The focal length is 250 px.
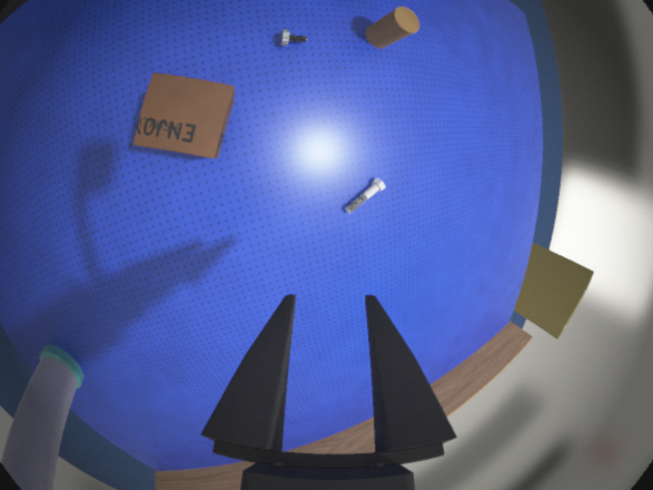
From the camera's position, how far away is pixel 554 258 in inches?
58.48

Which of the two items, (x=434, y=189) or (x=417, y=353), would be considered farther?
(x=417, y=353)

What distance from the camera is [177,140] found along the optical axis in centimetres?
14.9

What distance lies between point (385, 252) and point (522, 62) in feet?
1.88

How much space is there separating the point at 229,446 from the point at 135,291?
0.850 ft

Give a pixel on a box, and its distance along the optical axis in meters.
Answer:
[185, 115], 0.144 meters

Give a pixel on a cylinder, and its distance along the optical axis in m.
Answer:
[393,27], 0.182 m

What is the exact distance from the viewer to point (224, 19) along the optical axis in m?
0.16

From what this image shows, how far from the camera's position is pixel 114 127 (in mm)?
165

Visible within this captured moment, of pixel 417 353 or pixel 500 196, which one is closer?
pixel 500 196

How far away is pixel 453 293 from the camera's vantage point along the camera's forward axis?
0.46m

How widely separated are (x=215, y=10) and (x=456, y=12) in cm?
38.1

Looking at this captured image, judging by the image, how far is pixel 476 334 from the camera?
0.61m

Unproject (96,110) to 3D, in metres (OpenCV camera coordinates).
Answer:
(-0.242, -0.138, 0.148)

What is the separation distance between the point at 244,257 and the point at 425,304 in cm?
34.0

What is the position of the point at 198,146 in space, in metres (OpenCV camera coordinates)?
(-0.096, -0.073, 0.157)

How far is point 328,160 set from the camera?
0.27 m

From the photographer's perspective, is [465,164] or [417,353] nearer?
[465,164]

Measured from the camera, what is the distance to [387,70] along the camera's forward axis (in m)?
0.25

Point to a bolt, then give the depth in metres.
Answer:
[366,195], 0.289 metres
